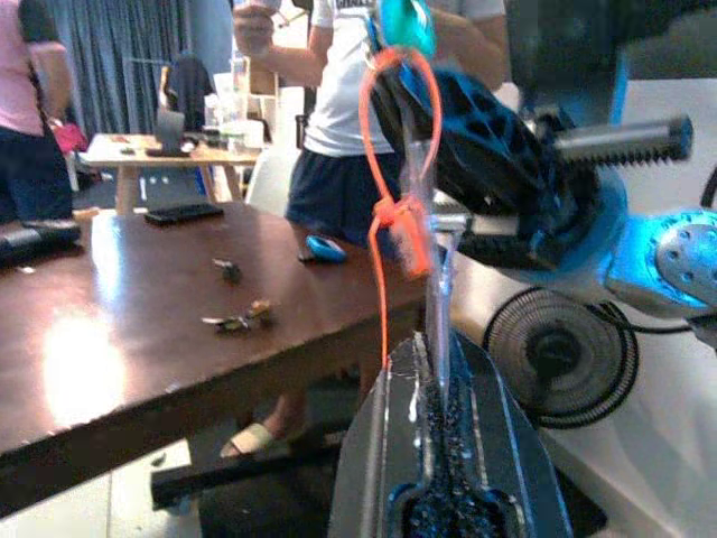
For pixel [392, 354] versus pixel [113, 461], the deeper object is pixel [113, 461].
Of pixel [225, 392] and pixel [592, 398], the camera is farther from pixel [592, 398].
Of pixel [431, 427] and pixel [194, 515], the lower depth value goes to pixel [431, 427].
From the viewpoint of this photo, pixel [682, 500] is 0.935 metres away.
